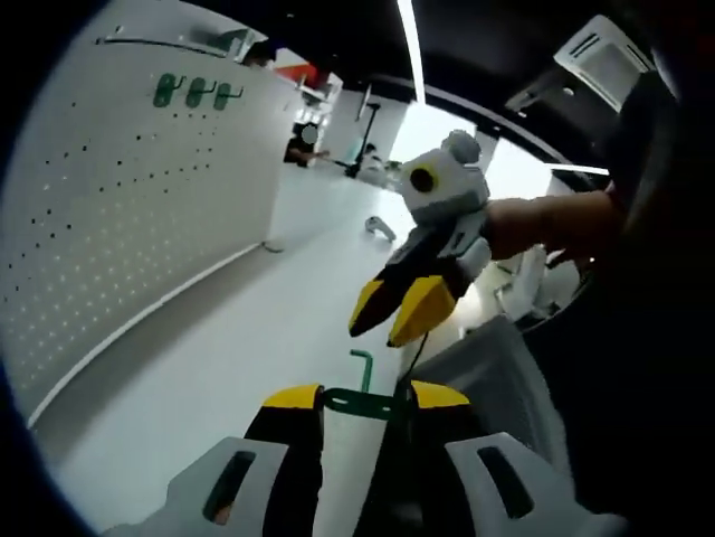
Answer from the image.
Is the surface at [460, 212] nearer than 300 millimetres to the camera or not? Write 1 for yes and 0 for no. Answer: 1
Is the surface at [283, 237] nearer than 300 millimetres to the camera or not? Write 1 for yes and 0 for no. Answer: 0
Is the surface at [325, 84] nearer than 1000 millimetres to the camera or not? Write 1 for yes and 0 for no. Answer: 0
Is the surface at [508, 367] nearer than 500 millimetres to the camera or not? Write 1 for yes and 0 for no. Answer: 1
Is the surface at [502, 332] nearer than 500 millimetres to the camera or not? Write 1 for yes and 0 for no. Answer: 1
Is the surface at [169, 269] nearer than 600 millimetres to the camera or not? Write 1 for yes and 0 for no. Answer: 1
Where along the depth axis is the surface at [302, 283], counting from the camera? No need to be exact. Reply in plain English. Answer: 463 millimetres or so.
